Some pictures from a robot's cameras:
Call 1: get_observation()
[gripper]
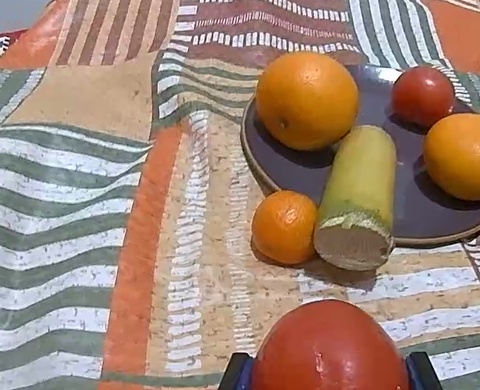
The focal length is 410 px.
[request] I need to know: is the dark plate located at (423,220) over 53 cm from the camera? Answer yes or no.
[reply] No
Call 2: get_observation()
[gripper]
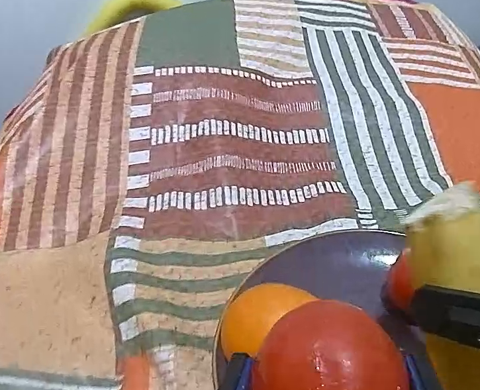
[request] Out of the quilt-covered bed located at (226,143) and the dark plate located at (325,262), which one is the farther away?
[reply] quilt-covered bed
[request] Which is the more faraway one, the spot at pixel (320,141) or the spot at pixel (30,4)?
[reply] spot at pixel (30,4)
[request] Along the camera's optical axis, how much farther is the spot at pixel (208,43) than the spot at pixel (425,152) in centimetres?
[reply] 5.9
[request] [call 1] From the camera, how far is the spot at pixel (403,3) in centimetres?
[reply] 44.3
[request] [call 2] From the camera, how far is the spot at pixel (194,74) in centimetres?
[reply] 39.6
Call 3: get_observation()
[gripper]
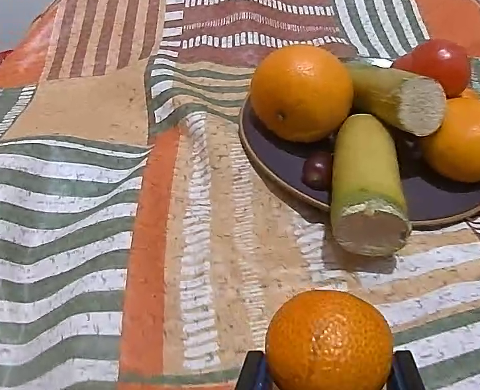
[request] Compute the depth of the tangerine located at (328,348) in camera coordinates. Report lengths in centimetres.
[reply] 9.4
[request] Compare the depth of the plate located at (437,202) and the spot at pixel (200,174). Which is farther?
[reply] spot at pixel (200,174)
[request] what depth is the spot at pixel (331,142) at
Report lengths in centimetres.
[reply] 27.0
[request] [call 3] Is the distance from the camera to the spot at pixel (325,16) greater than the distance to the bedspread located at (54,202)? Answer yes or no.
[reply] Yes
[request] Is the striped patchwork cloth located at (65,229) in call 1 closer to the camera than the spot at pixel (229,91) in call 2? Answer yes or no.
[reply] Yes
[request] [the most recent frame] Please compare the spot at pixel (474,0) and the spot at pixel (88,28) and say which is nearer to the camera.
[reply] spot at pixel (88,28)
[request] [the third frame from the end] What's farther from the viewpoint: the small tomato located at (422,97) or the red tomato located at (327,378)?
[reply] small tomato
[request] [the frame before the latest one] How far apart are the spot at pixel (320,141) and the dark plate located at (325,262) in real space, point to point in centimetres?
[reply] 15.5
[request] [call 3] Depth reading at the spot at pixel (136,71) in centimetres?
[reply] 35.2
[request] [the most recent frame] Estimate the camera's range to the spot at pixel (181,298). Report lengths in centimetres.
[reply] 19.5
